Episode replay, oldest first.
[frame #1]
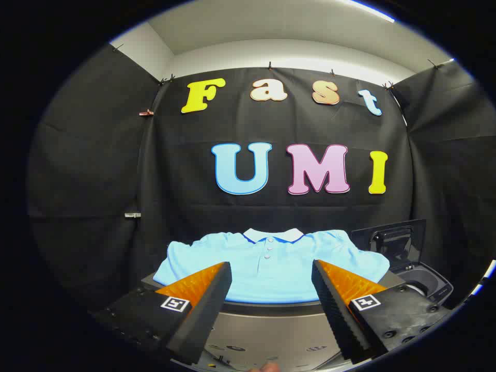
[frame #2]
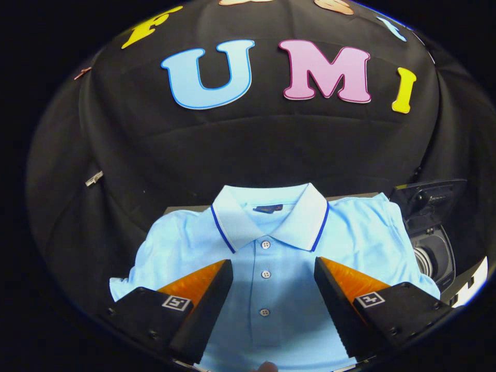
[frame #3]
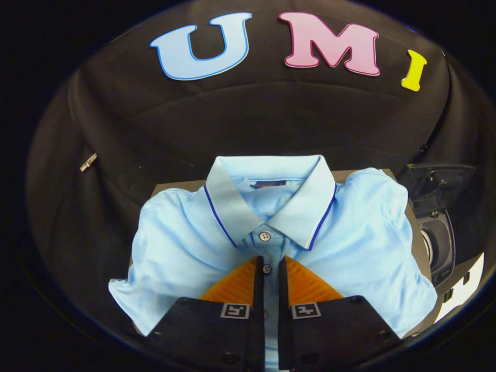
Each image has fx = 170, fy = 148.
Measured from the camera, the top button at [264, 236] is 5.8 in away.
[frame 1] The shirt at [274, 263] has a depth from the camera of 10.1 in.
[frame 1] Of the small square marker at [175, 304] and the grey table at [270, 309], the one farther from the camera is the grey table.
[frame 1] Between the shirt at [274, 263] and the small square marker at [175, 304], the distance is 8.9 in.
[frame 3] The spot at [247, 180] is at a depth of 8.3 in.
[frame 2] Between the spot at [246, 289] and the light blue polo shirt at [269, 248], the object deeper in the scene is the light blue polo shirt at [269, 248].
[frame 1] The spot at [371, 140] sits 33.3 in from the camera.
